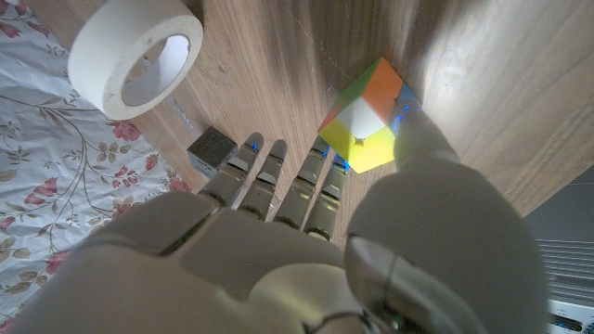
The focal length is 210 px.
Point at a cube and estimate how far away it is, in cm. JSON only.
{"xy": [369, 117], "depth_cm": 12.7}
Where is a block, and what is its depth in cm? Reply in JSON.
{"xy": [213, 147], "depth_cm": 32.5}
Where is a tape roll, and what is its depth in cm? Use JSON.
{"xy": [136, 54], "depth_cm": 14.9}
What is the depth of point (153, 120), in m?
0.44
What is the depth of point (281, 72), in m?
0.20
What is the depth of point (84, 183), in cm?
45.4
